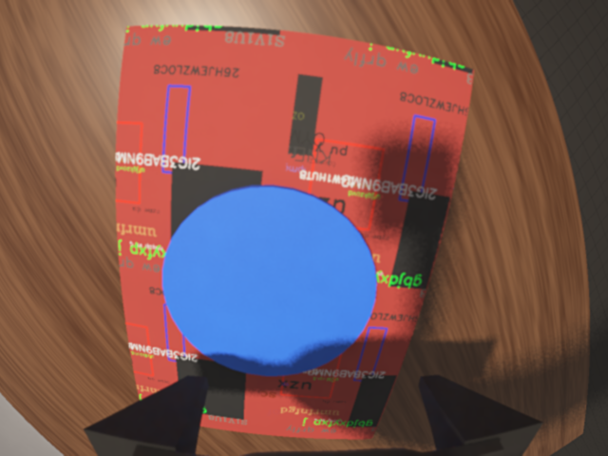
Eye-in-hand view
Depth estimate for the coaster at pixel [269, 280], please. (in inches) ~5.5 inches
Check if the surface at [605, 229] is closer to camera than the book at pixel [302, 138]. no
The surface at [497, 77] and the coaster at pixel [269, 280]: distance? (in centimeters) ~13.0 centimeters
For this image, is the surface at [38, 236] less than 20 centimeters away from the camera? yes
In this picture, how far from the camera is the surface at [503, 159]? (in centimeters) ~13.8 centimeters
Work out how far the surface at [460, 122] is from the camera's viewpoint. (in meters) ~0.124 meters
